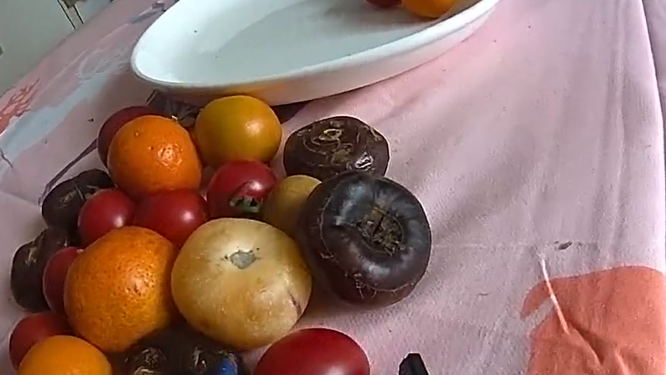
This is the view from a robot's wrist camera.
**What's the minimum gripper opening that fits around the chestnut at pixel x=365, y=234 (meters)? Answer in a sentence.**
To fit around the chestnut at pixel x=365, y=234, the fingers should spread 0.041 m.

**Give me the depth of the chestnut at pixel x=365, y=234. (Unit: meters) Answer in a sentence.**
The camera sees the chestnut at pixel x=365, y=234 at a depth of 0.138 m.

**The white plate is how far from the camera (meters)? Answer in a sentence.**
The white plate lies at roughly 0.312 m from the camera.

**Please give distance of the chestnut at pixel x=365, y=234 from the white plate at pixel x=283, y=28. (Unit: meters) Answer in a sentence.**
Taking depth into account, the chestnut at pixel x=365, y=234 and the white plate at pixel x=283, y=28 are 0.233 m apart.

